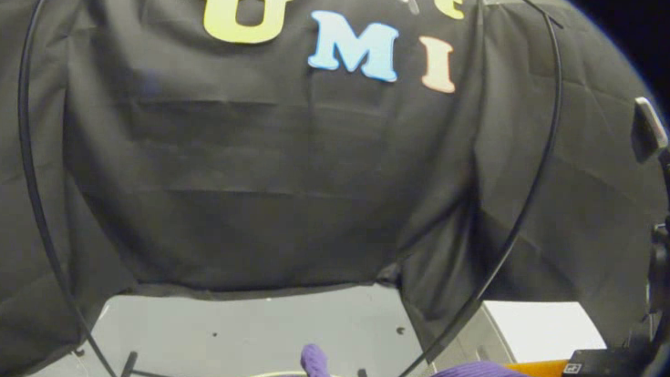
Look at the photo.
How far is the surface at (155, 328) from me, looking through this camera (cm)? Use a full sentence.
The range from the camera to the surface at (155, 328) is 85.1 centimetres.
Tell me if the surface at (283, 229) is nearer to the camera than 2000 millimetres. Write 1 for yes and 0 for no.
1
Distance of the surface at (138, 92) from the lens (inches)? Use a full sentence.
From the lens, the surface at (138, 92) is about 30.2 inches away.
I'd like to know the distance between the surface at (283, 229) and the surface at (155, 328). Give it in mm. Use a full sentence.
The direct distance between the surface at (283, 229) and the surface at (155, 328) works out to 692 millimetres.
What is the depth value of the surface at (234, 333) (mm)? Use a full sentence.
From the lens, the surface at (234, 333) is about 927 millimetres away.
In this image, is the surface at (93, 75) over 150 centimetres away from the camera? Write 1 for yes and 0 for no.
0
